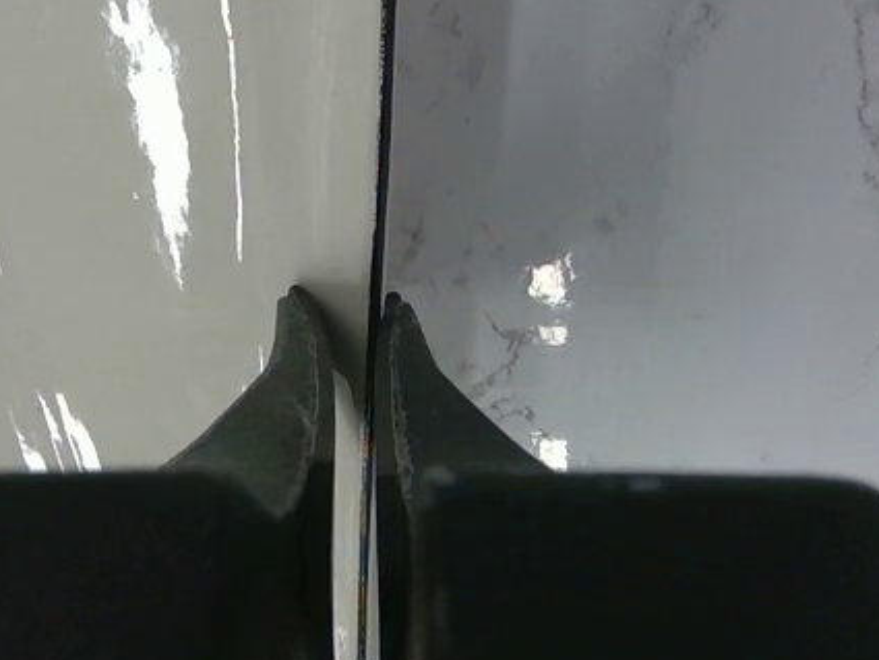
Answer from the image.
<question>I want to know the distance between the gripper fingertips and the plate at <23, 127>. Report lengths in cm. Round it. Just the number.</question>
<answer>8</answer>
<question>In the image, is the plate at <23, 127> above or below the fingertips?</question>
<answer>above</answer>
